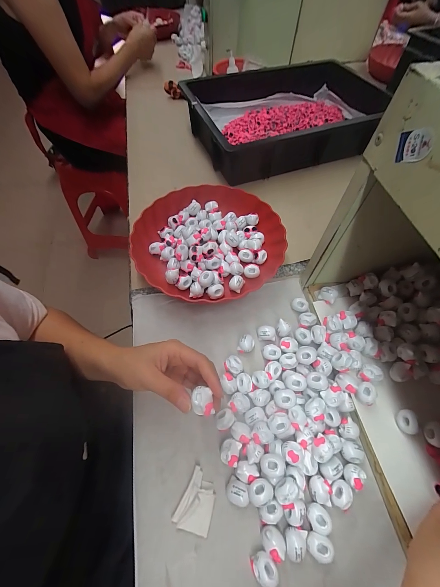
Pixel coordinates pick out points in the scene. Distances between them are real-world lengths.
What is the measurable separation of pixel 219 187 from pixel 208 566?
514mm

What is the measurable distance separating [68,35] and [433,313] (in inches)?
39.41

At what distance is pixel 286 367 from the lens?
32.9 centimetres

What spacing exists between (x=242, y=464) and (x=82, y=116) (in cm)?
98.9

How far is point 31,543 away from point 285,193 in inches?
25.16

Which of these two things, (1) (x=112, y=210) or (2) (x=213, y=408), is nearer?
(2) (x=213, y=408)

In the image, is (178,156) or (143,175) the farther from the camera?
(143,175)

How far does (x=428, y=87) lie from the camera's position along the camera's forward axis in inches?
6.39

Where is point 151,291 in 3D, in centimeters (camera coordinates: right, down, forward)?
(-11.1, -0.3, 39.5)

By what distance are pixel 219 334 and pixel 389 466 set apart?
0.247 m

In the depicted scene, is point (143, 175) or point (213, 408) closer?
point (213, 408)

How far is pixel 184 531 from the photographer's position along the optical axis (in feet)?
0.832

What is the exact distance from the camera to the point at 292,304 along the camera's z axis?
37.7cm

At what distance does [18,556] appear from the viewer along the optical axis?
0.186m

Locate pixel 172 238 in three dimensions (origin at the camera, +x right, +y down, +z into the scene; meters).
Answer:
(-0.083, -0.095, 0.426)

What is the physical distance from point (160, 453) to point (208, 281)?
0.227 metres

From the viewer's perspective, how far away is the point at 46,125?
2.599 ft

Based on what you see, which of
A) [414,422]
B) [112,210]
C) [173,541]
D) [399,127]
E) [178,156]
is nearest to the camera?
[399,127]

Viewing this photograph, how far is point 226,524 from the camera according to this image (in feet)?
0.848

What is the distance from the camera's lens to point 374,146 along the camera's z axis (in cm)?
21.3

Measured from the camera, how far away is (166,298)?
1.277 feet

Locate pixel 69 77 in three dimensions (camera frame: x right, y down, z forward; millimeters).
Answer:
(-416, -598, 680)

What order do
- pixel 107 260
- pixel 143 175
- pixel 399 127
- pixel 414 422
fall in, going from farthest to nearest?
1. pixel 107 260
2. pixel 143 175
3. pixel 414 422
4. pixel 399 127
